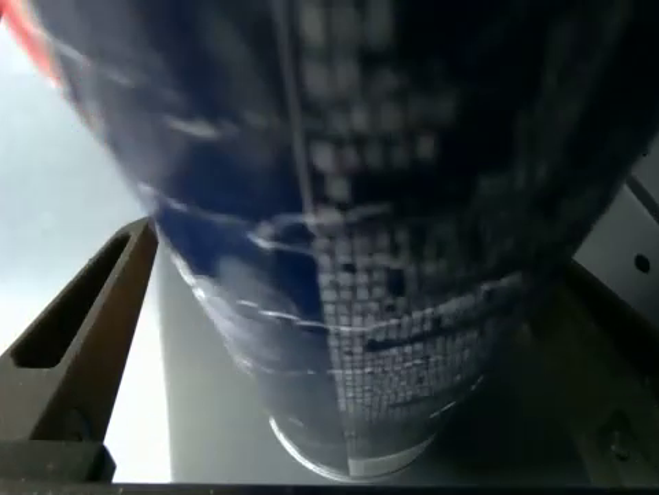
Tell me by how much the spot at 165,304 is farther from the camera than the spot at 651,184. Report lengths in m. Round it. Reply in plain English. The depth gap between the spot at 651,184 and the farther spot at 165,304 is 0.08 m.
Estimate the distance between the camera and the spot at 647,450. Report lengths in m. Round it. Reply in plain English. From the lens, the spot at 647,450 is about 0.08 m away.
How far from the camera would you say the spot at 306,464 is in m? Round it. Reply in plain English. Seen from the camera, the spot at 306,464 lies at a depth of 0.17 m.
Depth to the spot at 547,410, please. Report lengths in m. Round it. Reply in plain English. Measured from the camera, the spot at 547,410 is 0.18 m away.
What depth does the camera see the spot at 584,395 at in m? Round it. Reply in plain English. The picture puts the spot at 584,395 at a depth of 0.09 m.
